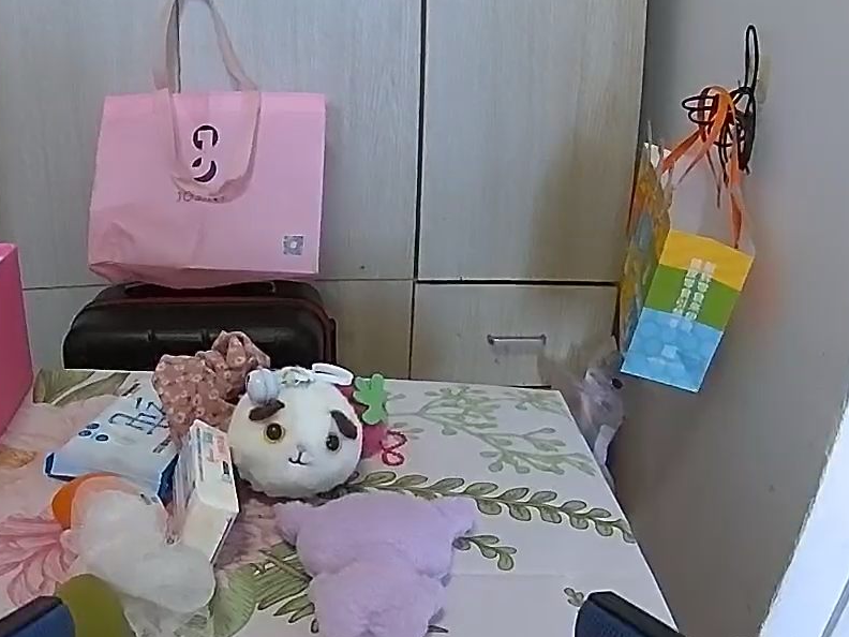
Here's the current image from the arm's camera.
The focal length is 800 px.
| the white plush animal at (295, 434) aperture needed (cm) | 7.3 |
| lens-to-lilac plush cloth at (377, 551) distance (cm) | 37.1 |
